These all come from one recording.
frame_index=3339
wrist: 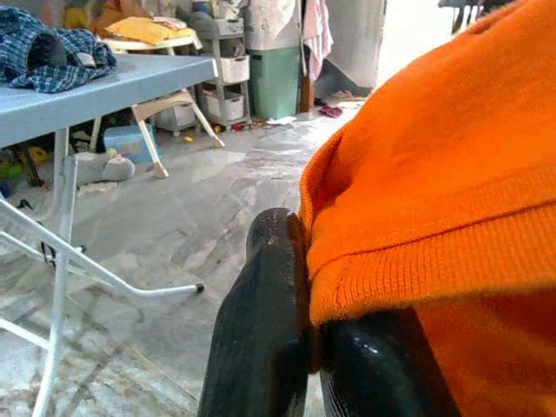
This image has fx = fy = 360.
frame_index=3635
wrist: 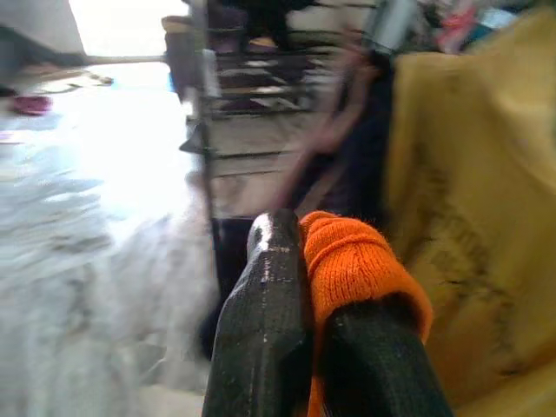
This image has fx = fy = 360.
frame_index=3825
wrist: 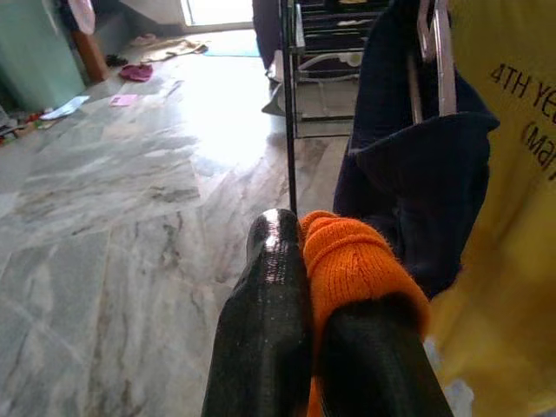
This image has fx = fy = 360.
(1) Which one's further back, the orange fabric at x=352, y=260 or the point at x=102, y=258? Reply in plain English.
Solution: The point at x=102, y=258 is further.
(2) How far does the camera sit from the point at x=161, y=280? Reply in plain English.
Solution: I'd estimate 984 mm.
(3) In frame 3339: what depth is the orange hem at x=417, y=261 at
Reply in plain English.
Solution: Maybe 56 mm.
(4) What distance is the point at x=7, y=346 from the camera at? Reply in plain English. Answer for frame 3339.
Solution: 948 mm or so.
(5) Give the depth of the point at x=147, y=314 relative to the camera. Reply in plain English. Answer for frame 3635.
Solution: 924 mm from the camera.
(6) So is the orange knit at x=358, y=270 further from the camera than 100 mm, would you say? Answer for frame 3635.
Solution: no
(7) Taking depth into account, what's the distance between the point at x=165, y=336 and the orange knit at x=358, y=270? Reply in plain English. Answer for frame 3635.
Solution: That's roughly 933 mm.
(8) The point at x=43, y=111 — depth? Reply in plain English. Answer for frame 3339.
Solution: 485 mm, roughly.
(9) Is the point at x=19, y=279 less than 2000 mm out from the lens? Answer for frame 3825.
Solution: yes
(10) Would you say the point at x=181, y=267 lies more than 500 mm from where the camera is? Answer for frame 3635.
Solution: yes
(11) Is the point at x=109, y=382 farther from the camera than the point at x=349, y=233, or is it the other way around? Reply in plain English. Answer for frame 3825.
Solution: the point at x=109, y=382
